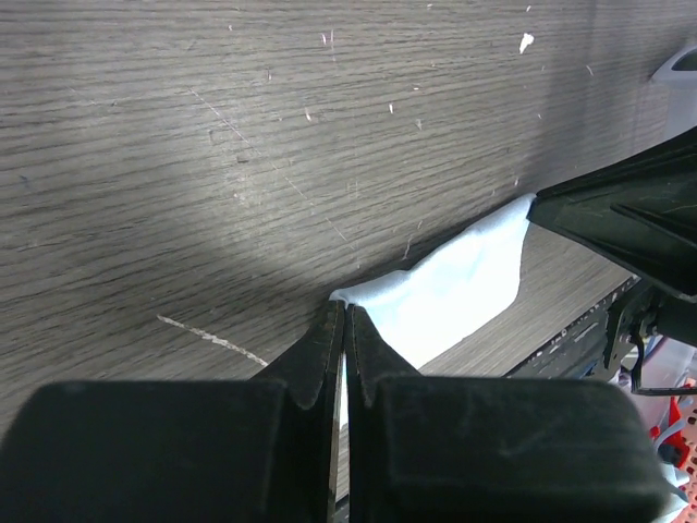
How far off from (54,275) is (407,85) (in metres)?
0.123

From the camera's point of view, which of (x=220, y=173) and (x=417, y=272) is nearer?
(x=220, y=173)

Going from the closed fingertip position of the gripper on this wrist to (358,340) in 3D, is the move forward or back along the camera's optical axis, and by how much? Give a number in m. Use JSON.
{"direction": "back", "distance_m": 0.045}

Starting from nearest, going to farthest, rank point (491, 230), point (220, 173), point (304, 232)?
1. point (220, 173)
2. point (304, 232)
3. point (491, 230)

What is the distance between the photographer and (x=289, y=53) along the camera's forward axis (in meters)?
0.120

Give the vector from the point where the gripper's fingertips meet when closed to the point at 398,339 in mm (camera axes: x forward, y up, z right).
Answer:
(36, -16, 24)

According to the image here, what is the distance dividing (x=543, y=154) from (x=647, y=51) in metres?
0.117

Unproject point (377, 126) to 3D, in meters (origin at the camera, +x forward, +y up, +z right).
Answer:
(0.147, 0.047, 0.010)

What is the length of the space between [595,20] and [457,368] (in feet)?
0.632

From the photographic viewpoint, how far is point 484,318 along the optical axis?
229mm

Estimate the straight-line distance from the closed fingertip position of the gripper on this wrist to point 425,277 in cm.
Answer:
4.8

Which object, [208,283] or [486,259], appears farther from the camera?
[486,259]

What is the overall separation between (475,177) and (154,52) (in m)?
0.137

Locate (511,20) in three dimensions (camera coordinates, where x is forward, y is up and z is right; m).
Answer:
(0.174, 0.100, 0.067)

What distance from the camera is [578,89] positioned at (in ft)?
0.731

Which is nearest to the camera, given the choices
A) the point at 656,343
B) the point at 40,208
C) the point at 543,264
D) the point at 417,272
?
the point at 40,208

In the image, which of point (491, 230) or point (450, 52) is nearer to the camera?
point (450, 52)

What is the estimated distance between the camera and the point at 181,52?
4.06 inches

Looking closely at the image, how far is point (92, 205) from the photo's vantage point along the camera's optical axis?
0.101m

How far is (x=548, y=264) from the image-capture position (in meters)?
0.263

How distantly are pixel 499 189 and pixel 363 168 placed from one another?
0.286 feet

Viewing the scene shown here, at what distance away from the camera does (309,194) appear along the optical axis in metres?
0.139

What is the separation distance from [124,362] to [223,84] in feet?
0.264

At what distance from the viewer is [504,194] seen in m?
0.209

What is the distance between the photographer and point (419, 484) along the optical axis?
30 millimetres

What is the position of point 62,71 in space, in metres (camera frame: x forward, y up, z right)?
(0.090, 0.041, -0.061)

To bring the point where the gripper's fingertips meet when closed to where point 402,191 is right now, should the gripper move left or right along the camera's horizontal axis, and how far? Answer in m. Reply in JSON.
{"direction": "right", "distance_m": 0.023}
